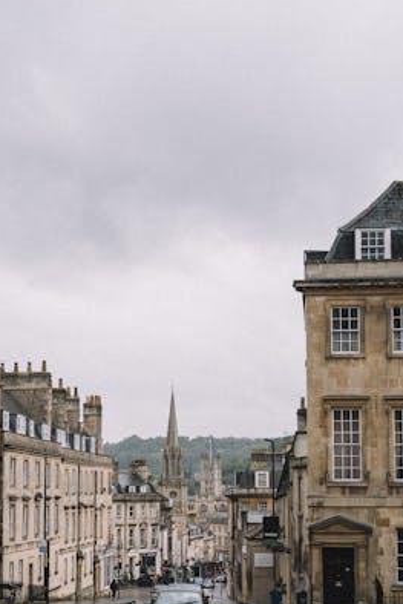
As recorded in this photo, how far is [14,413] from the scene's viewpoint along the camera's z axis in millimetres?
59849

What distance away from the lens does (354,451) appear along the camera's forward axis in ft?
114

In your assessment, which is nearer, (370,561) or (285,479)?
(370,561)

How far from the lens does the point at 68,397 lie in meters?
75.8

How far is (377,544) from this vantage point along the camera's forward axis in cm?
3374

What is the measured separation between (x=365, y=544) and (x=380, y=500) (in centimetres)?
165

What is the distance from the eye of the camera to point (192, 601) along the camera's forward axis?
92.2 ft

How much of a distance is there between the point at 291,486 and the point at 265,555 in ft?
57.6

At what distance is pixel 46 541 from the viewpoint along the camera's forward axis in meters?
56.3

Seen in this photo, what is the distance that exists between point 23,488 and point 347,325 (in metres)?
28.1

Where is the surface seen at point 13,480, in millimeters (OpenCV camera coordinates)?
(-10768, 10175, 54285)

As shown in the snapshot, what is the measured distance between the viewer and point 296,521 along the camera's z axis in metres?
40.5

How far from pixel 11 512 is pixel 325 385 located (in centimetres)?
2612

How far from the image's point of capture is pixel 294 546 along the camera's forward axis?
1598 inches

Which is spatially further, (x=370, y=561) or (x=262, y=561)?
(x=262, y=561)

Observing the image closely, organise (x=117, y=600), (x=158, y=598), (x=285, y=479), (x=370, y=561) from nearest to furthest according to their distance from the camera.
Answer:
(x=158, y=598) < (x=370, y=561) < (x=285, y=479) < (x=117, y=600)

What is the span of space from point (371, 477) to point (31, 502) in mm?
29724

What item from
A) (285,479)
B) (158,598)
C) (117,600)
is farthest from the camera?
(117,600)

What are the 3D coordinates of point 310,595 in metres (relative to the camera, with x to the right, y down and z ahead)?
(3.89, 10.39, 33.84)

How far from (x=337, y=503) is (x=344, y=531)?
104cm

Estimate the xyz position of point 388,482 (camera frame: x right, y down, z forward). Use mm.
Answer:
(6553, 6316, 34037)

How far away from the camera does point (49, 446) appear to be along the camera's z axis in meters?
62.2

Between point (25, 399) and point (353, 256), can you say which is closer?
point (353, 256)
